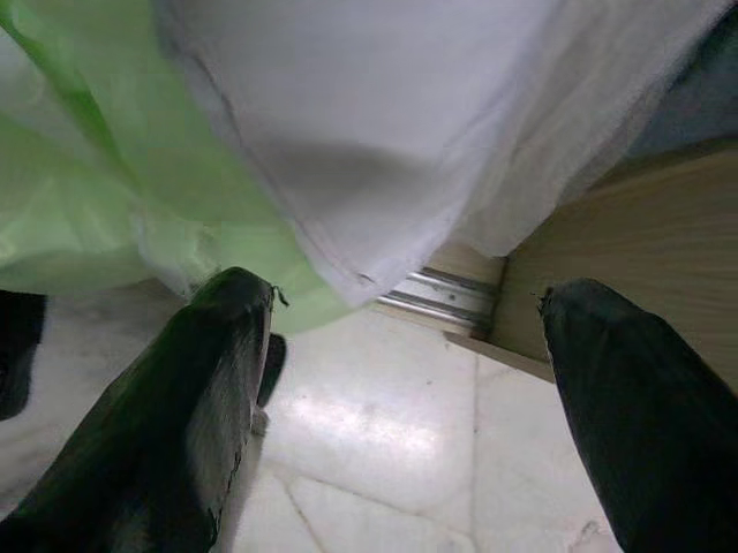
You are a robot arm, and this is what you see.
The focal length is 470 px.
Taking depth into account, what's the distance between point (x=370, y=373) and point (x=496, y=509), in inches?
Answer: 10.7 in
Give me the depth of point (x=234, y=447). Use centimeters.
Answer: 7.9 cm
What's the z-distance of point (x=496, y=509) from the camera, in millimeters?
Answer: 665 mm
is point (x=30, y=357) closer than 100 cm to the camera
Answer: Yes
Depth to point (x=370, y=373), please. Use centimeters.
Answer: 63.2 cm
